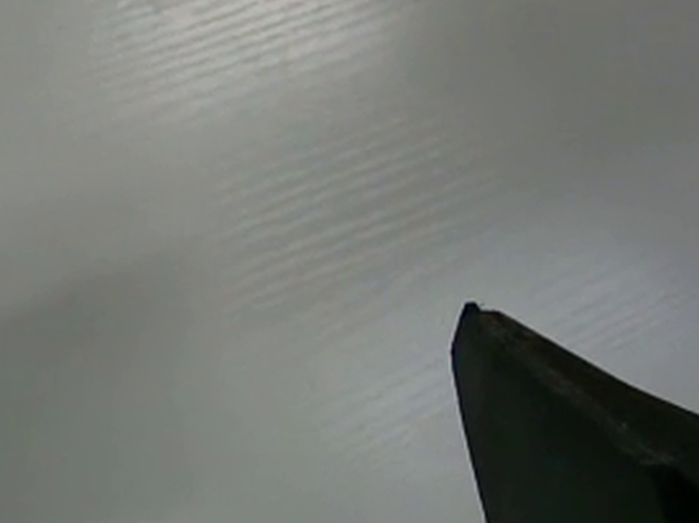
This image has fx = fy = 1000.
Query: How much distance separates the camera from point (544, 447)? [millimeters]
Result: Somewhere near 116 millimeters.
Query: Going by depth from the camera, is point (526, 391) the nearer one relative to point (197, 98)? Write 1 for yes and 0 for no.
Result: 1
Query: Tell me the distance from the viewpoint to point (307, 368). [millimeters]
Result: The camera is 280 millimeters from point (307, 368).
